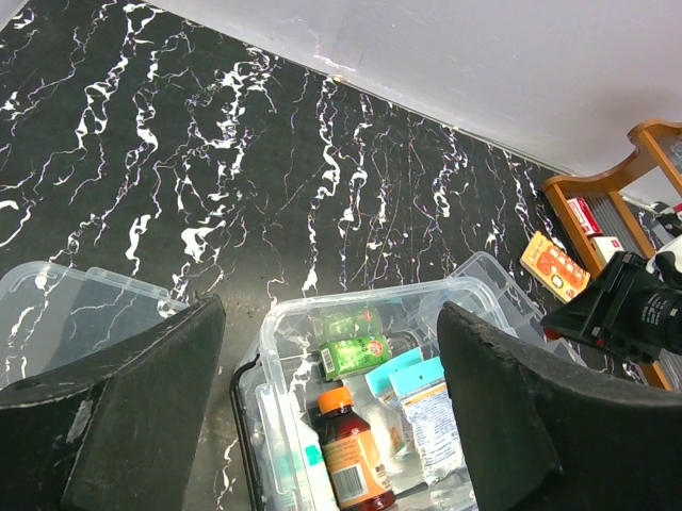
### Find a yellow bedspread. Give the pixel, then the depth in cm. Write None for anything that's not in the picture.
None

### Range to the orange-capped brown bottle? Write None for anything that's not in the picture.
33.4 cm

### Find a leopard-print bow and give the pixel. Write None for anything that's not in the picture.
None

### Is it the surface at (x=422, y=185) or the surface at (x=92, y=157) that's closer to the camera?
The surface at (x=92, y=157)

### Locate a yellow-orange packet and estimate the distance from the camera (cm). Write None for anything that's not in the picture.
(x=554, y=265), 60.5 cm

